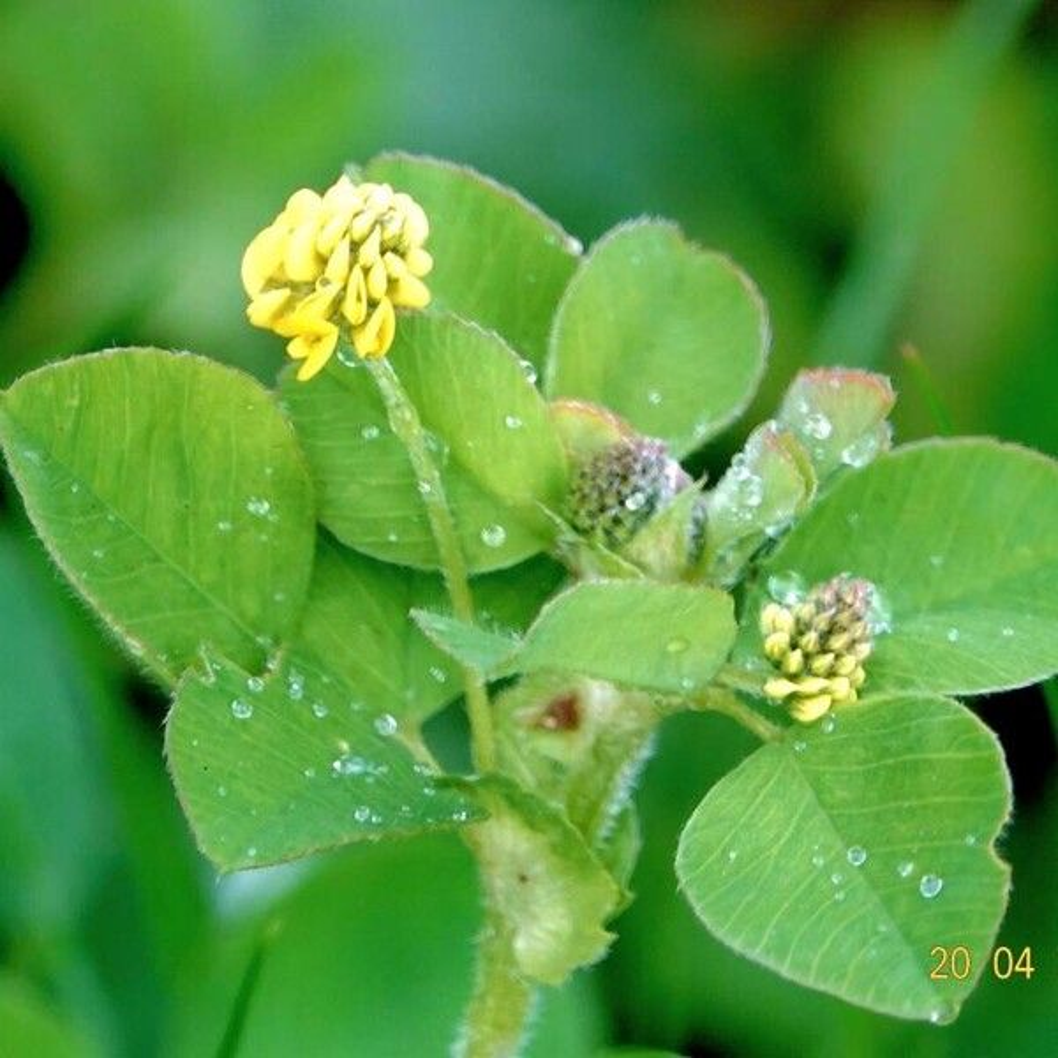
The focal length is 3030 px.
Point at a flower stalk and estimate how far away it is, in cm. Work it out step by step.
Location: (445, 545)
Endpoints: (385, 358), (494, 767)
Size in pixels = √((494 - 385)² + (767 - 358)²) = 423 px
Actual size ≈ 1.4 cm
Distance = focal length · actual size / size in pixels = 3030 · 1.4 / 423 = 10.0 cm
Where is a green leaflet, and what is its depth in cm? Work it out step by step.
Location: (859, 852)
Endpoints: (697, 912), (1007, 796)
Size in pixels = √((1007 - 697)² + (912 - 796)²) = 331 px
Actual size ≈ 1.0 cm
Distance = focal length · actual size / size in pixels = 3030 · 1.0 / 331 = 9.2 cm
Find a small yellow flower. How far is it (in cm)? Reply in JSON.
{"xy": [337, 270], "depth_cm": 9.2}
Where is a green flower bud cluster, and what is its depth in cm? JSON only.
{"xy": [819, 646], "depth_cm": 9.6}
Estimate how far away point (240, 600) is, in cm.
10.1
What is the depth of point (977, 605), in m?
0.102
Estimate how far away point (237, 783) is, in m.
0.092
